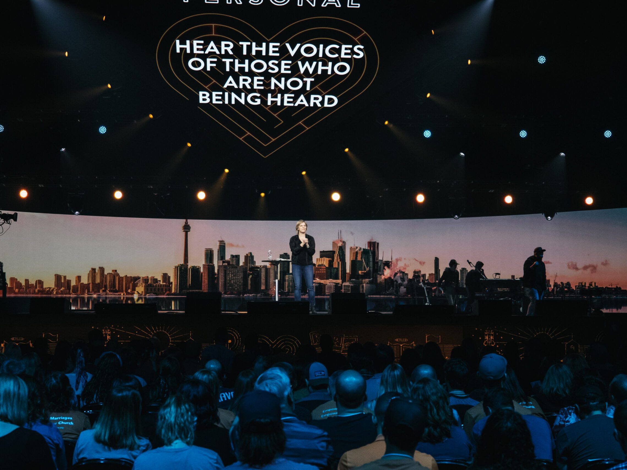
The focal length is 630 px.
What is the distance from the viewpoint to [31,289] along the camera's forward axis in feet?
52.2

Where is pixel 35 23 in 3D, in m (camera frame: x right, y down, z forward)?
(-4.64, -3.53, 10.45)

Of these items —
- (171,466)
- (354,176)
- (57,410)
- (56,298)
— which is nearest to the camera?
(171,466)

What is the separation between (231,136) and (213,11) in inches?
84.8

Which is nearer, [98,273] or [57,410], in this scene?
[57,410]

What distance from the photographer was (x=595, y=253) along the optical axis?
16.0m

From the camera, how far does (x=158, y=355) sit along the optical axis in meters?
7.63

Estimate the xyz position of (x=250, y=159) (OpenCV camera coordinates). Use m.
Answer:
(-1.17, -1.40, 11.63)

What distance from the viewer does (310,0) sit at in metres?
10.6

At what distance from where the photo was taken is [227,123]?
11.3 m

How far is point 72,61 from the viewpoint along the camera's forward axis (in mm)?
11226

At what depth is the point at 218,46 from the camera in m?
10.9

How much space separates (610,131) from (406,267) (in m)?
5.98

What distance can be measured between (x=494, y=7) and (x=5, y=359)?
9.34 meters

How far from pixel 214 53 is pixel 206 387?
875cm

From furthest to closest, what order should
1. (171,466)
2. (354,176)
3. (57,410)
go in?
(354,176) > (57,410) > (171,466)

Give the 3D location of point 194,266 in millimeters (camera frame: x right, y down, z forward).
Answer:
(-3166, 825, 16652)

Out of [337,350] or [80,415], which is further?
[337,350]

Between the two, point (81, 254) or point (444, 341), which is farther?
point (81, 254)

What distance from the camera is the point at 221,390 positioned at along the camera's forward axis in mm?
4954

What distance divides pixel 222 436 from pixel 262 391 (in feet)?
2.78

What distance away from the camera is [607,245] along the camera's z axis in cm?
1585

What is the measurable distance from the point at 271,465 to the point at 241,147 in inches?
374
